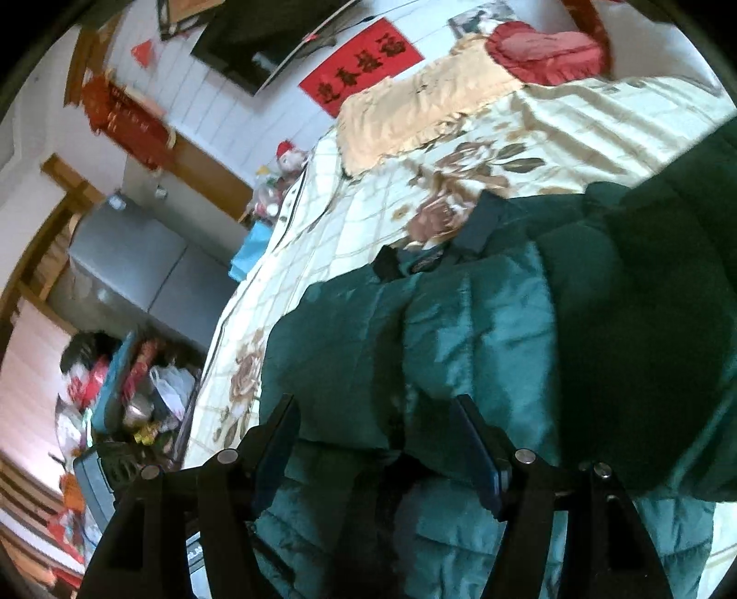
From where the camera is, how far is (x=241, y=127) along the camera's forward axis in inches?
40.86

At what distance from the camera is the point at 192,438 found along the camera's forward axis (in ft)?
2.019

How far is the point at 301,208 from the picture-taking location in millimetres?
944

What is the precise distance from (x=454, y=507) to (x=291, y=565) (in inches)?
6.64

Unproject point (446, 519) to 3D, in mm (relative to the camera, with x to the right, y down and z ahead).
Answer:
(46, 118, 142)

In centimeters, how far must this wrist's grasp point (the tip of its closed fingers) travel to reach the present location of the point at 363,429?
7.8

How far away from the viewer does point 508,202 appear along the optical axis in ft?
0.756

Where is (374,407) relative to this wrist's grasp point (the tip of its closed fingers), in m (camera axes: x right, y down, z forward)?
(0.001, 0.021, 0.069)

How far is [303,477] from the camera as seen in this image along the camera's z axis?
0.783ft

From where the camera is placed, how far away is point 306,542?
192 mm

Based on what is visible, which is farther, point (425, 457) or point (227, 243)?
point (227, 243)

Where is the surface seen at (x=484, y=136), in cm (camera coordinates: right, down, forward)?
(20.5, -34.5, 39.9)

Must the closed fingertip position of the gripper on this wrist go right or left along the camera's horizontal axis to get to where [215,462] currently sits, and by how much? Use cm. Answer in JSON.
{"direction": "left", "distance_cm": 4.7}

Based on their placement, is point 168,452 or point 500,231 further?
point 168,452

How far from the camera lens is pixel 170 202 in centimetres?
150.8

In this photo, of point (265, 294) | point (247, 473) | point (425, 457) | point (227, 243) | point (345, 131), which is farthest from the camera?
point (227, 243)

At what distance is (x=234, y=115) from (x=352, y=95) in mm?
615

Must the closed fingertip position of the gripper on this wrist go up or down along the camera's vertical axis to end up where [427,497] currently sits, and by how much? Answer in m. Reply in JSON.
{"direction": "down", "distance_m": 0.074}

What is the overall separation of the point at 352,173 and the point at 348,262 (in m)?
0.581

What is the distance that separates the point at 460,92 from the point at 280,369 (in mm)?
837

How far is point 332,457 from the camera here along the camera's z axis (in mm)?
229

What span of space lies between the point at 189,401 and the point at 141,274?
2.617 feet

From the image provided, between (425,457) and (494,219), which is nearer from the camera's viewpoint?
(425,457)

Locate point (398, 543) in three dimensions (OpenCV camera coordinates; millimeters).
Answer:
(18, 145, 150)

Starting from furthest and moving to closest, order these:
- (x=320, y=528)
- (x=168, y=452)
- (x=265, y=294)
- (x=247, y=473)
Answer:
1. (x=168, y=452)
2. (x=265, y=294)
3. (x=320, y=528)
4. (x=247, y=473)

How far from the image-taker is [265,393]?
0.338 metres

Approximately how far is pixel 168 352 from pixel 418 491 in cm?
181.8
